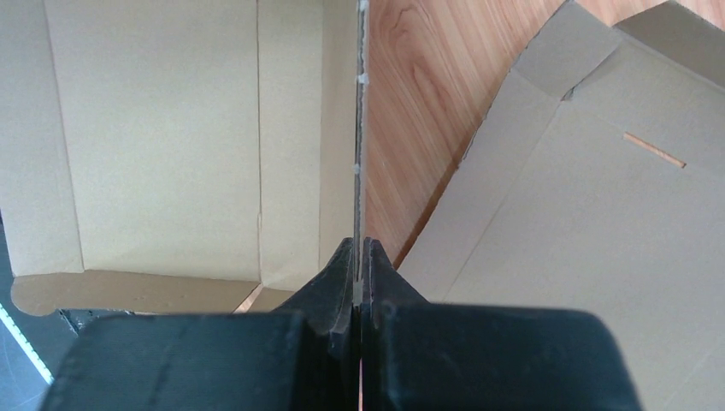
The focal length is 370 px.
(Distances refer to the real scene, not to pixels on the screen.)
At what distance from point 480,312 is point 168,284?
1.259 feet

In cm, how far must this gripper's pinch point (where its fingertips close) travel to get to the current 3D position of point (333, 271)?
4.5

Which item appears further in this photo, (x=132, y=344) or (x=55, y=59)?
(x=55, y=59)

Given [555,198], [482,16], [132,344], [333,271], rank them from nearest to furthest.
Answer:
[132,344] < [333,271] < [482,16] < [555,198]

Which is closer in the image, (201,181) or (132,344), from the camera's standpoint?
(132,344)

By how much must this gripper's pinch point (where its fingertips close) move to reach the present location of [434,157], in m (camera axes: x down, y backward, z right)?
(-0.059, -0.174, 0.073)

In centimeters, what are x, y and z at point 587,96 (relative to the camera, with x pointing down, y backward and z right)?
(-8.9, -30.4, 19.2)

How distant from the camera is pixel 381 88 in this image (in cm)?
31.5

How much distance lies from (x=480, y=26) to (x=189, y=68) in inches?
9.85

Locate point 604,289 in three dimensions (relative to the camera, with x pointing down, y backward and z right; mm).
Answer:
(80, -337, 228)

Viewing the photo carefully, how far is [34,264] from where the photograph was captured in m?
0.359

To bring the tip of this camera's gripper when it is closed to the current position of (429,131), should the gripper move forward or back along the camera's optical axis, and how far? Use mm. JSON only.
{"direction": "forward", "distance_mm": 170}

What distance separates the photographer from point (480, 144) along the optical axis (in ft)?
1.040

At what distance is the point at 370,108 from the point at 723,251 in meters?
0.336

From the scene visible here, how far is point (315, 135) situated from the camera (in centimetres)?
33.0

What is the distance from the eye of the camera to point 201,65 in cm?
31.6

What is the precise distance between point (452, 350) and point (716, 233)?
420 millimetres

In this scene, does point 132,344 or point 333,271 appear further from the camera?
point 333,271

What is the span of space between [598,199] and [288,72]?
29.4cm

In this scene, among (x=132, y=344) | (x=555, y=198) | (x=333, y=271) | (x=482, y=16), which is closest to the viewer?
(x=132, y=344)

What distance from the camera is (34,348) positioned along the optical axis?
15.12 inches

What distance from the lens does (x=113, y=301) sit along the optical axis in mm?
336

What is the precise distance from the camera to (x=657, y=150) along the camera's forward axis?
0.309 meters

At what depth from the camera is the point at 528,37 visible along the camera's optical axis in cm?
29.9

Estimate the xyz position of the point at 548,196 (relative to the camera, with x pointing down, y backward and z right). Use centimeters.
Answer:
(-0.6, -32.3, 16.8)

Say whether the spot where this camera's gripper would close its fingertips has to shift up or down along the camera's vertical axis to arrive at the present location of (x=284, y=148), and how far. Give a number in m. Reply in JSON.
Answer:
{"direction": "up", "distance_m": 0.068}

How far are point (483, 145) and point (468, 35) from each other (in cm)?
9.2
